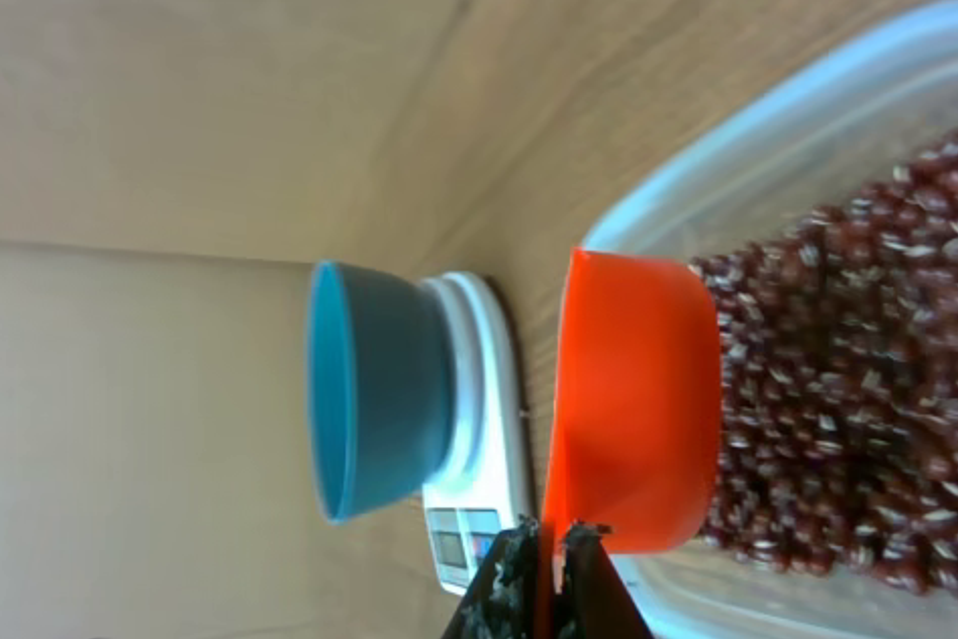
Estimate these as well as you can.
What's the real length of the orange scoop, longest dimension in inches?
Answer: 2
Of the white scale and the orange scoop, which sits deeper in the scene?
Answer: white scale
In this picture, how far from the camera is the blue bowl in inches?
Answer: 14
